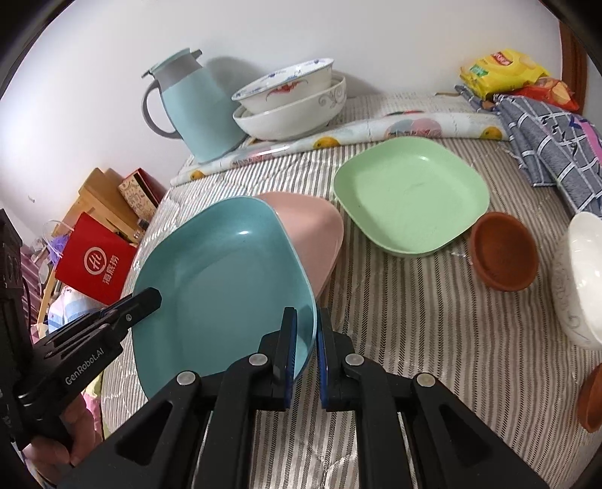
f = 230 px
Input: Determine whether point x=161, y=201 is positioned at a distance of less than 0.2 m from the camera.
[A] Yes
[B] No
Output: B
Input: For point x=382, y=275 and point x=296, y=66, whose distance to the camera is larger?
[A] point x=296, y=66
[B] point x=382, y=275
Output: A
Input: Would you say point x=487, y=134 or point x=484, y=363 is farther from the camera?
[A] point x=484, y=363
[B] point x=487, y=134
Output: B
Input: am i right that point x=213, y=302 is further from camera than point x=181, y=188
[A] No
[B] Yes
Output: A
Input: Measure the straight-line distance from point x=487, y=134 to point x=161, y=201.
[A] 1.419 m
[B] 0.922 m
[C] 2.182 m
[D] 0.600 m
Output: D
